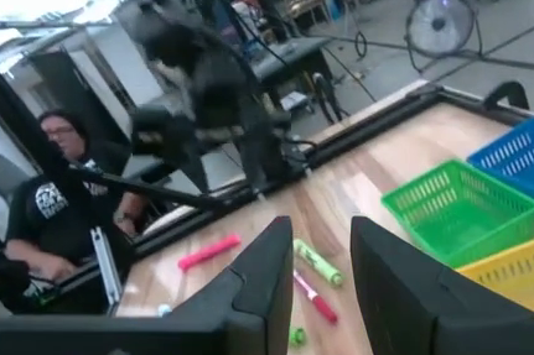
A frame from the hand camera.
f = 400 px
> My fingers vs the small yellow slotted plastic bin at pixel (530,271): how far apart, left to right? Answer in centimetres.
21.1 centimeters to the right
> If the hand keeps moving straight where it points, how far until the fingertips are level with the small yellow slotted plastic bin? Answer in centimetres.
approximately 20.3 centimeters
> Along the gripper frame's vertical axis, how far is the small yellow slotted plastic bin from where the gripper points? Answer in centimetres.
16.2 centimeters down
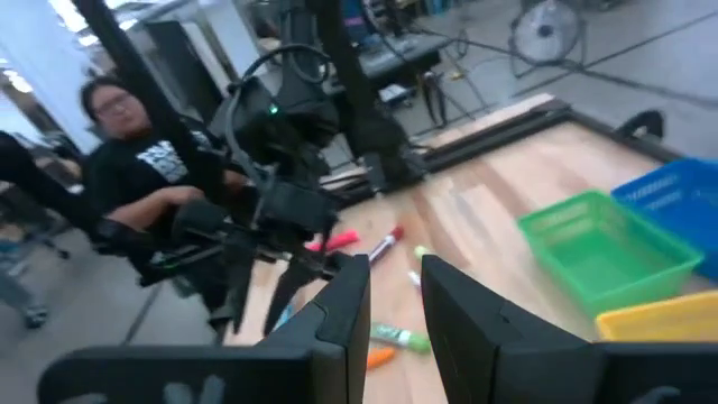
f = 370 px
> If the hand keeps moving straight where it points, how far until the fingertips are level with the orange marker at pixel (379,357)? Answer in centimetres.
approximately 25.0 centimeters
> Along the gripper frame's vertical axis, how far is the orange marker at pixel (379,357) from where the gripper points? Answer in centimetres.
27.1 centimeters down
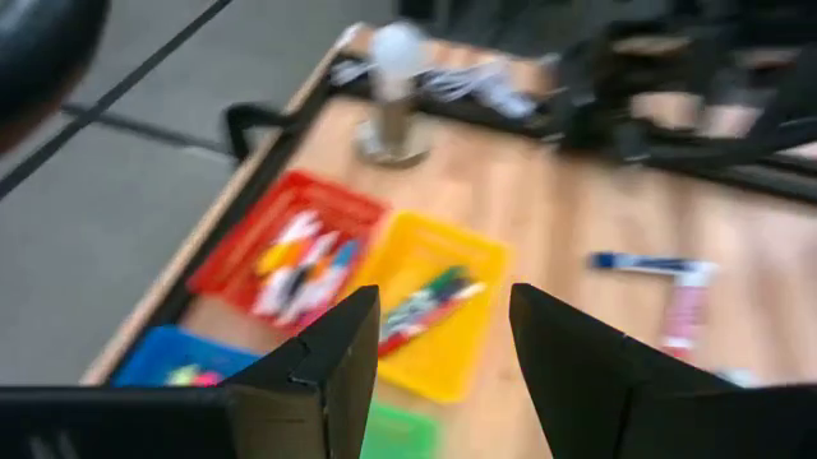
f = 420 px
> If the hand keeps moving straight where it points, how far until the fingertips are level with the yellow bin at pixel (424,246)? Answer in centimetres.
approximately 29.5 centimeters
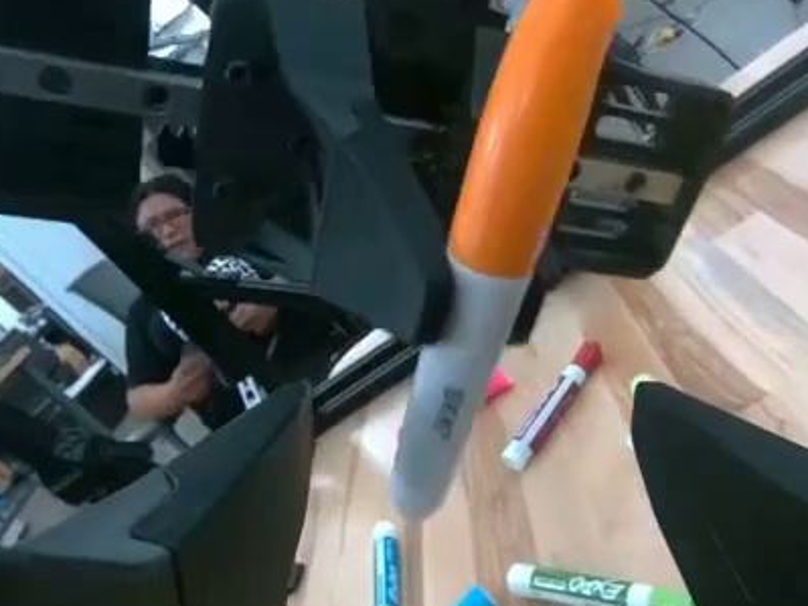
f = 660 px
> If the hand keeps moving straight where it points, how far until the fingertips are level with the thin blue marker at pixel (381,538)? Answer in centimetres.
approximately 31.0 centimeters
